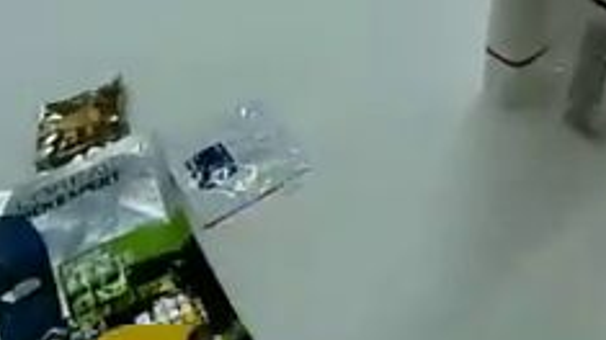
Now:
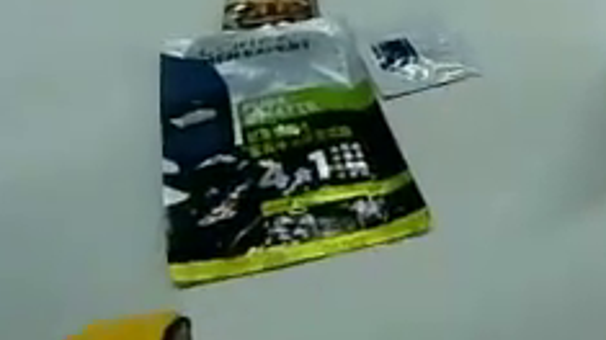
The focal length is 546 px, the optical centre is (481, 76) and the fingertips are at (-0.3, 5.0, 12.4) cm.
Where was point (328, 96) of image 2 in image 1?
[144, 240]
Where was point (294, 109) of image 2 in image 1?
[113, 264]
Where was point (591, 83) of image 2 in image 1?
[447, 144]
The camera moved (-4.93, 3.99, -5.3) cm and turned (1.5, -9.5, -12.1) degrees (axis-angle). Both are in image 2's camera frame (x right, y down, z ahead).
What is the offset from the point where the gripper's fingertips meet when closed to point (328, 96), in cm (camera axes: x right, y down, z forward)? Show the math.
Same point in image 1: (144, 240)
Lens distortion: too large to triangulate
Depth ≈ 28.4 cm
Right of the camera ≈ -8.2 cm
Down from the camera ≈ 1.1 cm
Offset = (right, down, depth) − fingertips = (-8.2, 1.1, 28.4) − (-0.3, 5.0, 12.4) = (-7.9, -3.9, 16.0) cm
Between the fingers? no
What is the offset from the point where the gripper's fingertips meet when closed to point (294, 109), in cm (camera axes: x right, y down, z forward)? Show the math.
Same point in image 1: (113, 264)
Lens distortion: too large to triangulate
Depth ≈ 27.1 cm
Right of the camera ≈ -9.7 cm
Down from the camera ≈ 1.7 cm
Offset = (right, down, depth) − fingertips = (-9.7, 1.7, 27.1) − (-0.3, 5.0, 12.4) = (-9.4, -3.3, 14.7) cm
Between the fingers? no
